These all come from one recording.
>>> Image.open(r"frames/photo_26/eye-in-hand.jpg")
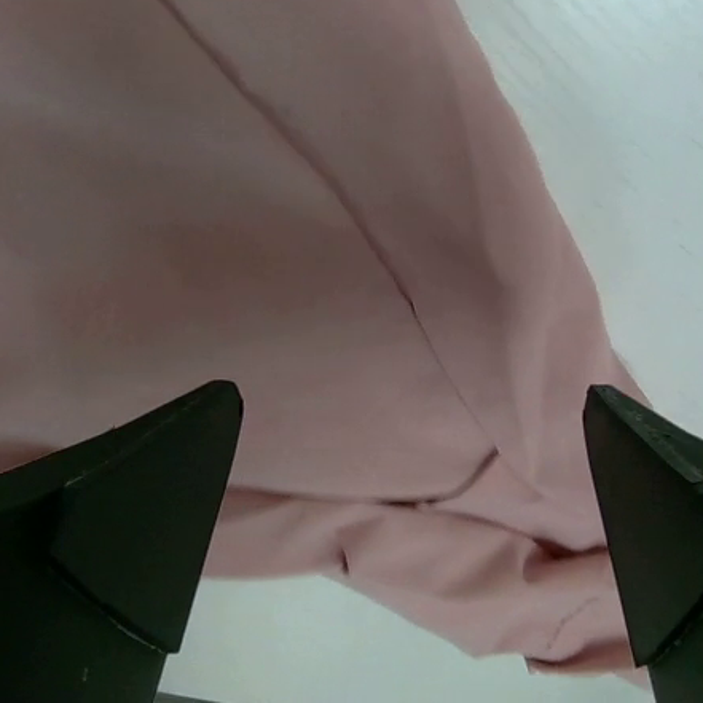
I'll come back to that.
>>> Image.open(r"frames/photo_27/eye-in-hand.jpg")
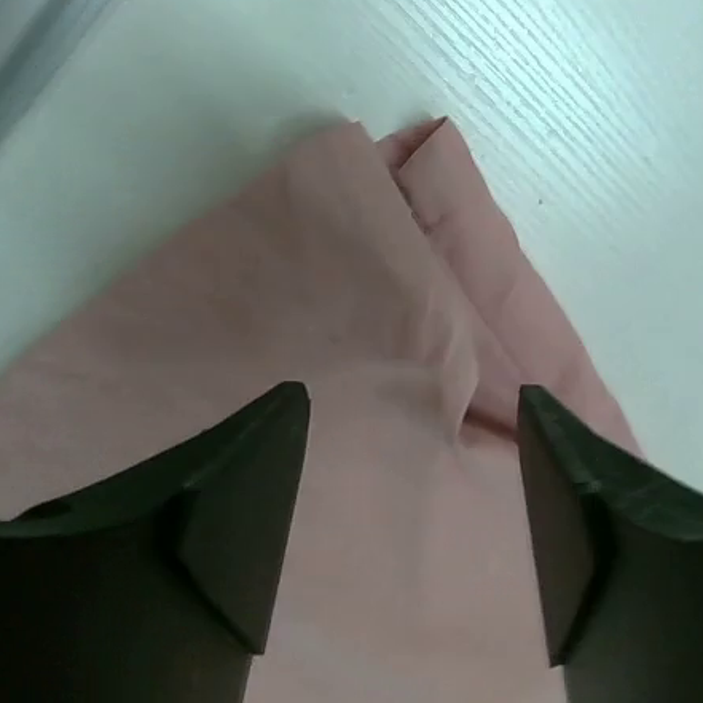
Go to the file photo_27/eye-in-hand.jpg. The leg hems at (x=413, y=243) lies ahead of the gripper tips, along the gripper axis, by 9.6 cm.
